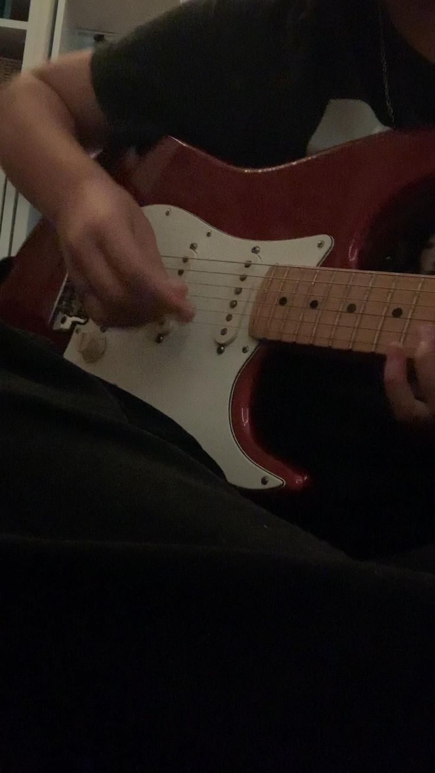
Relative to the camera, the white pickguard sits at a depth of 26.8 inches.
The distance from the camera to the guitar bridge comes out to 29.5 inches.
By my estimate, the fret wire at (383, 315) is 23.6 inches from the camera.
The estimated distance from the guitar bridge at (68, 311) to the fret wire at (383, 315) is 10.8 inches.
From the white pickguard at (197, 341) to point (343, 424) it is 4.8 inches.
In the real scene, point (307, 100) and point (219, 621) are separated by 18.7 inches, point to point.
By my estimate, point (219, 621) is 16.1 inches from the camera.
The camera sees point (395, 237) at a depth of 26.0 inches.
